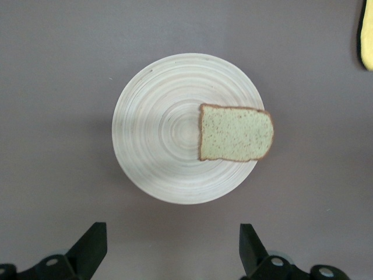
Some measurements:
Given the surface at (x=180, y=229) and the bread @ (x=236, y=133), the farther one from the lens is the surface at (x=180, y=229).
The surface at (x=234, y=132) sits 44 cm from the camera.
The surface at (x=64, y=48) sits 40 cm from the camera.
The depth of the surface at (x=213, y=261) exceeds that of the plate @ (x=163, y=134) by 11 cm.
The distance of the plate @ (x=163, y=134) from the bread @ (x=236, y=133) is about 14 cm.
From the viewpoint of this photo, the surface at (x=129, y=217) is 51 cm away.
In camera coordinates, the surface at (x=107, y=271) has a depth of 54 cm.
